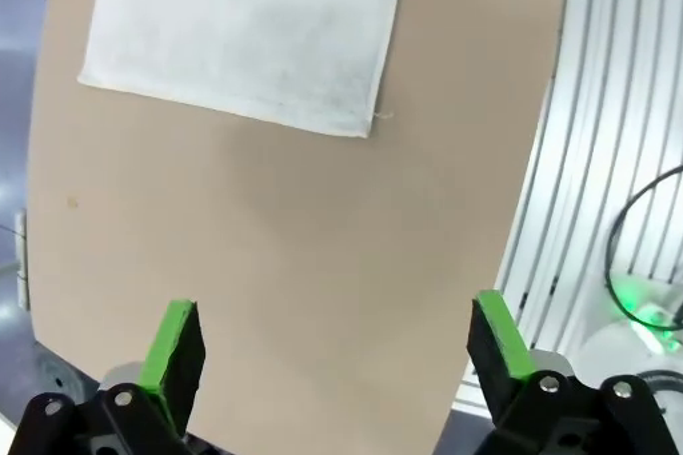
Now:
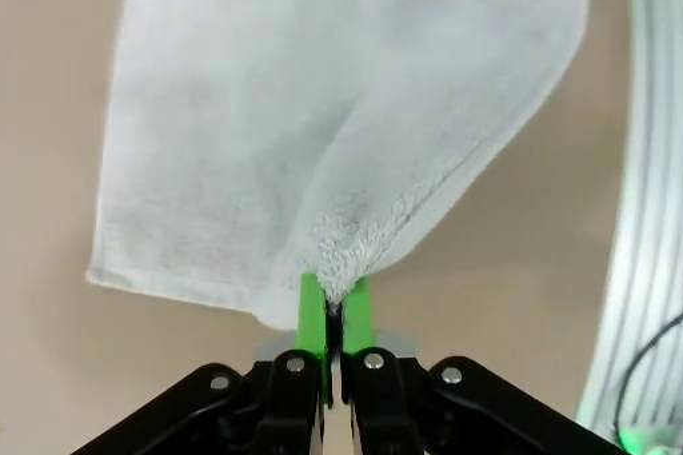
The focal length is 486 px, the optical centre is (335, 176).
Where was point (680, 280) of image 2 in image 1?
[678, 134]
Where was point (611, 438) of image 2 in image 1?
[603, 282]
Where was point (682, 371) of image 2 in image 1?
[682, 230]
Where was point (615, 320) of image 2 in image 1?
[606, 157]
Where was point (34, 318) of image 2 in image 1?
[114, 105]
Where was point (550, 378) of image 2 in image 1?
[495, 157]
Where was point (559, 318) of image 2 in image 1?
[501, 101]
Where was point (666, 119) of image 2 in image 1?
out of view
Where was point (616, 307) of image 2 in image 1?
[607, 143]
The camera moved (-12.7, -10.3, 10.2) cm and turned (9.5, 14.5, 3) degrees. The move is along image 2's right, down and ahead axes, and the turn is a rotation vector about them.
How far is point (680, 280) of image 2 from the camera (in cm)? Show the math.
Match in image 1: (678, 134)
Lens distortion: too large to triangulate
Estimated depth: about 44.4 cm
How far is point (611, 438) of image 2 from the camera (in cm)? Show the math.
Match in image 1: (603, 282)
Lens distortion: too large to triangulate
Estimated depth: about 44.4 cm
